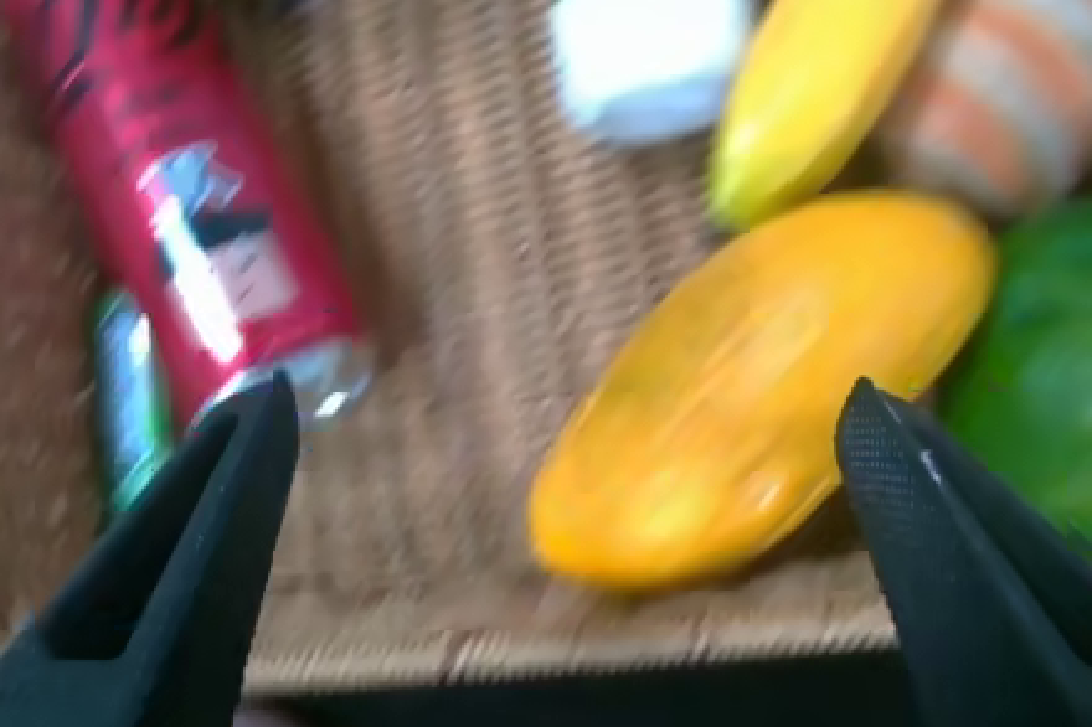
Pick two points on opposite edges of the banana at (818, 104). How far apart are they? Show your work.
Physical span ≈ 3.2 cm
Edge pixels: (741, 66), (869, 130)
Span in pixels = sqrt((869 - 741)^2 + (130 - 66)^2) = 143 px
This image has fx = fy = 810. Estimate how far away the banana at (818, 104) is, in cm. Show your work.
Distance = focal length * physical span / span in pixels = 810 * 3.2 / 143 = 18.1 cm
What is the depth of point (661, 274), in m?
0.235
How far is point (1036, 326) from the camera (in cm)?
16.3
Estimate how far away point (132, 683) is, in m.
0.083
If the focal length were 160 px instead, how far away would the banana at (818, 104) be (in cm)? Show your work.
Distance = focal length * physical span / span in pixels = 160 * 3.2 / 143 = 3.6 cm
